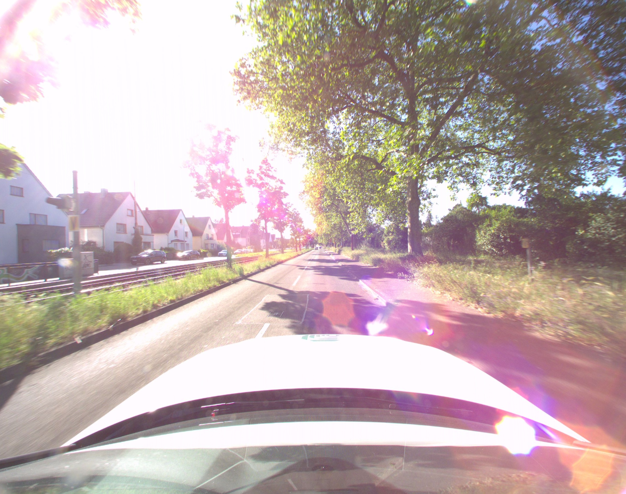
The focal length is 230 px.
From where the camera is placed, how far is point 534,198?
51.9 ft

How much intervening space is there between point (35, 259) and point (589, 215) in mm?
43100

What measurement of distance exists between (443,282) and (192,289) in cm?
786

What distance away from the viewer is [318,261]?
76.1 feet

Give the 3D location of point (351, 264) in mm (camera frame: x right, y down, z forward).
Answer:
(2514, 1395, 17207)

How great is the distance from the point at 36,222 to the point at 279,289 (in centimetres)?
3355

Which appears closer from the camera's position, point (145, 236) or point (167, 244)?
point (145, 236)

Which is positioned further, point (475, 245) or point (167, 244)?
point (167, 244)

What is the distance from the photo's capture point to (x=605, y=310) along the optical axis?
3.11 m

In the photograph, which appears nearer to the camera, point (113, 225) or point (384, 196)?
point (384, 196)

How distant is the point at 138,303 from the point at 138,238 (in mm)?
32697

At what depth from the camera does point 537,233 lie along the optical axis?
39.4ft

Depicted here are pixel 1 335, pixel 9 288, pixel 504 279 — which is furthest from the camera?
pixel 9 288

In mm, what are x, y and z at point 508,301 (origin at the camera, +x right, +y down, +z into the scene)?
(3570, 1027, 4375)

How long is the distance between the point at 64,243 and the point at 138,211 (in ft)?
46.7

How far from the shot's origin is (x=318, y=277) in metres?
11.5

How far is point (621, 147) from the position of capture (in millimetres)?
4407

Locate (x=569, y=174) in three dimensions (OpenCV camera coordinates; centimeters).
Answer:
(1037, -289, 964)

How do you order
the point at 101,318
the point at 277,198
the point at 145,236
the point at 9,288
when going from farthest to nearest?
the point at 145,236
the point at 277,198
the point at 9,288
the point at 101,318

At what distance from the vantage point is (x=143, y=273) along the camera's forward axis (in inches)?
653

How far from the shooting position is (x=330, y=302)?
20.7ft

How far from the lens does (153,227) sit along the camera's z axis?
48.0 meters

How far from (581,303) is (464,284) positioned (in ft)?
7.73
